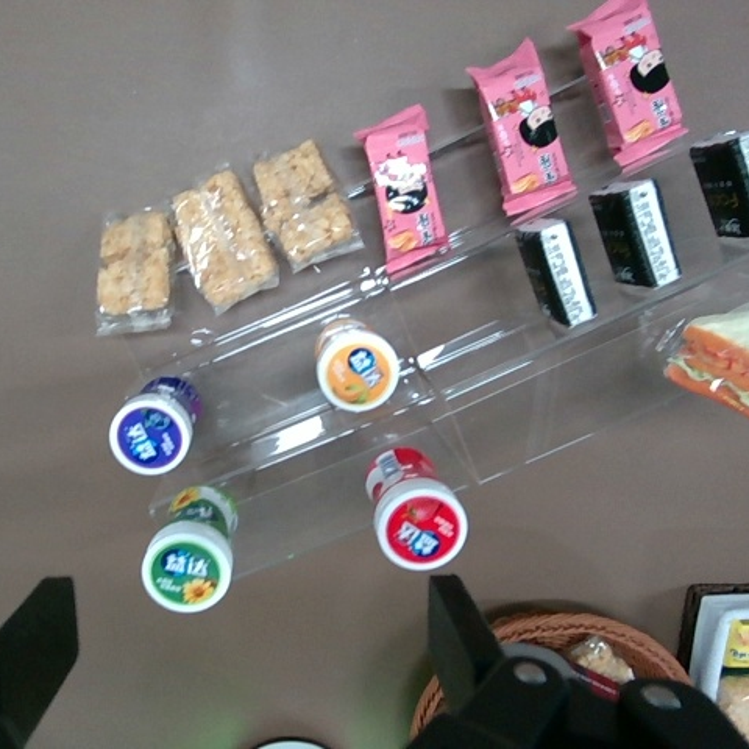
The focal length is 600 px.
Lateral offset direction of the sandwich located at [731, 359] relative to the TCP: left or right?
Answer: Right.
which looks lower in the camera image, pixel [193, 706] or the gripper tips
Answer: Pixel [193, 706].
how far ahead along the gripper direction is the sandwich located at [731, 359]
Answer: Around 9.2 inches.
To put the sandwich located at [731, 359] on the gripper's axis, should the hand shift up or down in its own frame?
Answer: Up.
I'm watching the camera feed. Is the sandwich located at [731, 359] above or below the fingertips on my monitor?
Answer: Above.
